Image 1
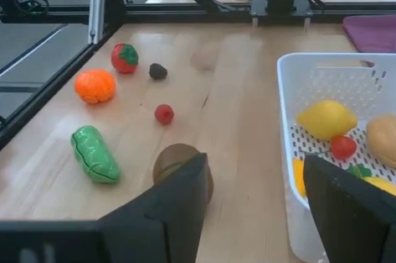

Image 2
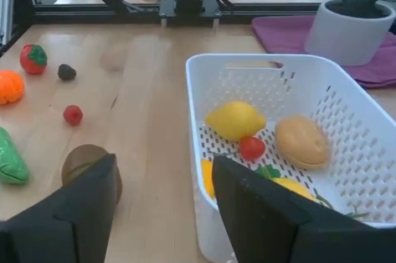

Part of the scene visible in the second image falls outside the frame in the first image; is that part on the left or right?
Right
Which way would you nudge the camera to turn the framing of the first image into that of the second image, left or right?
Right
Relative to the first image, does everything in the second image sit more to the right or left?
Left
